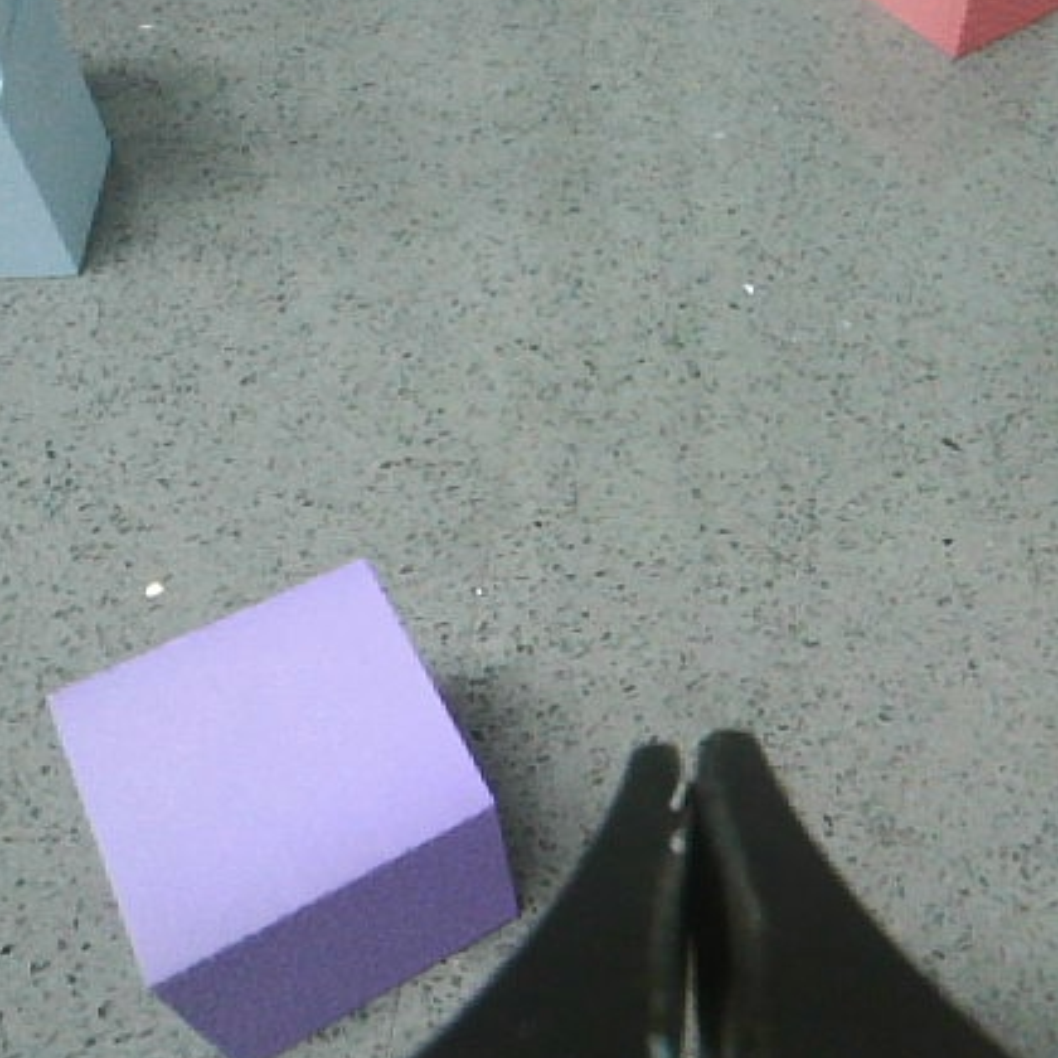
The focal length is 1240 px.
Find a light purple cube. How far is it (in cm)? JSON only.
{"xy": [293, 819], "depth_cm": 21.6}
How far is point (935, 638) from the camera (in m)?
0.311
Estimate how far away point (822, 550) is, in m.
0.324
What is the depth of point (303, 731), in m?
0.225
